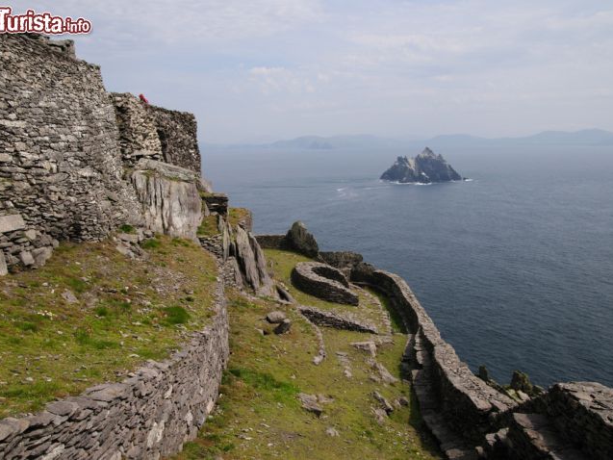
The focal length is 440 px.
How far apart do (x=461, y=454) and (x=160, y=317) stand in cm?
1598

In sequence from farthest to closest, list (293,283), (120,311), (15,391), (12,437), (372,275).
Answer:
(372,275) > (293,283) > (120,311) > (15,391) > (12,437)

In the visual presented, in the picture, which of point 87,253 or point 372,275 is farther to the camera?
point 372,275

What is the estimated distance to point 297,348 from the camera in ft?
85.6

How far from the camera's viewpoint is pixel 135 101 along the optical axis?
27.5 metres

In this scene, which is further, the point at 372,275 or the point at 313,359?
the point at 372,275

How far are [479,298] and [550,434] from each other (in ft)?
177

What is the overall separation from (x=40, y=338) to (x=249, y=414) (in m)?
8.61

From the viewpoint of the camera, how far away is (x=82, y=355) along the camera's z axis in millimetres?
12039

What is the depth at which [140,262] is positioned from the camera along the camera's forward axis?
19816 millimetres

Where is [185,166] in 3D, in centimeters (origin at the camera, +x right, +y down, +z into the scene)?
(-991, -514, 3591)

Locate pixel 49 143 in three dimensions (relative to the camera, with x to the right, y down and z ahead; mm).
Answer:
(-10380, -3476, 17604)

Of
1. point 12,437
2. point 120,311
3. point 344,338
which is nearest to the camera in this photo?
point 12,437

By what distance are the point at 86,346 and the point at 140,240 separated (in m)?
10.5

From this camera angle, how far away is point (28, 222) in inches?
645

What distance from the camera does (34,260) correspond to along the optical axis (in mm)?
15790

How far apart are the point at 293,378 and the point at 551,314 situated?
53.6 m

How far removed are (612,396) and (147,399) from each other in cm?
1600

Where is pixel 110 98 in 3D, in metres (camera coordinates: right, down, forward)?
(-10.80, -7.22, 24.06)

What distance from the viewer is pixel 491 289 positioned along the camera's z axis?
237ft

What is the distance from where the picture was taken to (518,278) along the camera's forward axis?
77560mm

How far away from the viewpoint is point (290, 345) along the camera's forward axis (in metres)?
25.9

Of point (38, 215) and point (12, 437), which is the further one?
point (38, 215)
